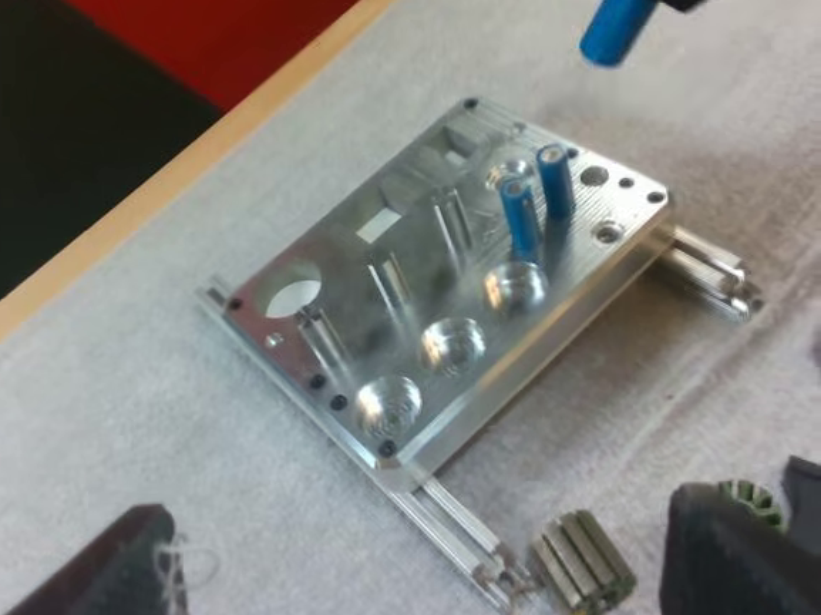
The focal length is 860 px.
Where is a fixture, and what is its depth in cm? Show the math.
Position in the image: (337, 291)
Edges: (348, 455), (633, 169)
Apparent span = sqrt((633 - 348)^2 + (455 - 169)^2) = 404 px
Physical span: about 25.1 cm
Depth = focal length * physical span / apparent span = 860 * 25.1 / 404 = 53.4 cm
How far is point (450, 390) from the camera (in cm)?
48.8
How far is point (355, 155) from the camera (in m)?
0.716
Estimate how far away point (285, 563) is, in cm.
51.6
